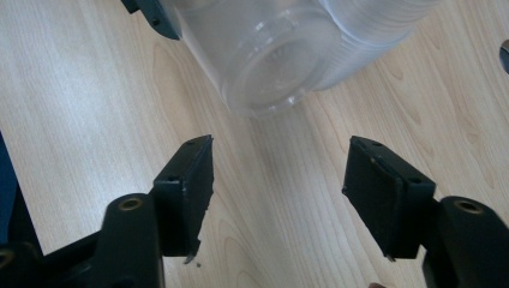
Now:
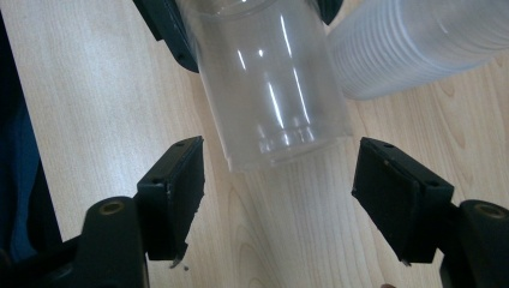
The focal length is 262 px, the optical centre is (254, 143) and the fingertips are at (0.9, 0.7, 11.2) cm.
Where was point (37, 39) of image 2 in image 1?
[8, 66]
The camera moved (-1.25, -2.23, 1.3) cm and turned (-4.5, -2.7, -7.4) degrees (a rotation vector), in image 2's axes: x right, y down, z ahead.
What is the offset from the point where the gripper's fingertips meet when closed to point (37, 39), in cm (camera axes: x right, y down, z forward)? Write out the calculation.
Match in image 1: (8, 66)
Lens distortion: small
Corrected for the turn = (8, 66) rotated by (4.5, 2.7, 7.4) degrees = (36, 17)
Shift in y = 17 - 39 = -22 px
Pixels from centre = 17 - 143 = -126 px
Depth = (focal length * move down - pixels from centre * move ahead) / shift = (262 * (-2.23) - (-126) * 1.3) / (-22) = (-584.26 - (-163.8)) / (-22) = -420.46 / (-22) = 19.1 cm
Right of the camera = (x - centre x) * depth / focal length = (37 - 254) * 19.1 / 262 = -15.8 cm
Down from the camera = (y - centre y) * depth / focal length = (39 - 143) * 19.1 / 262 = -7.6 cm
From the fingertips = (right, down, depth) - fingertips = (-15.8, -7.6, 19.1) - (0.9, 0.7, 11.2) = (-16.7, -8.3, 7.9) cm
Would the fingertips close on that exact spot? no
